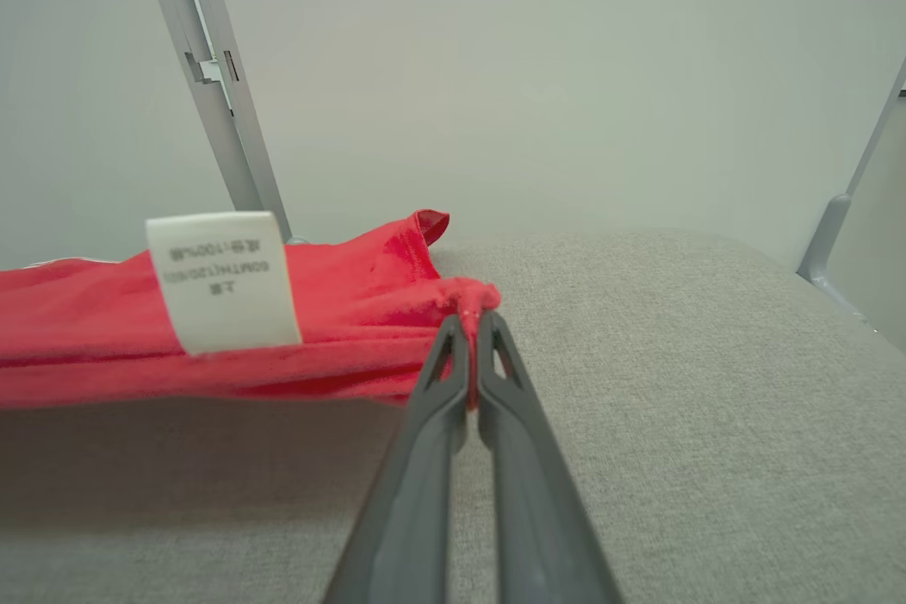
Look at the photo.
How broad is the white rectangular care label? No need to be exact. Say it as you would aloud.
three centimetres
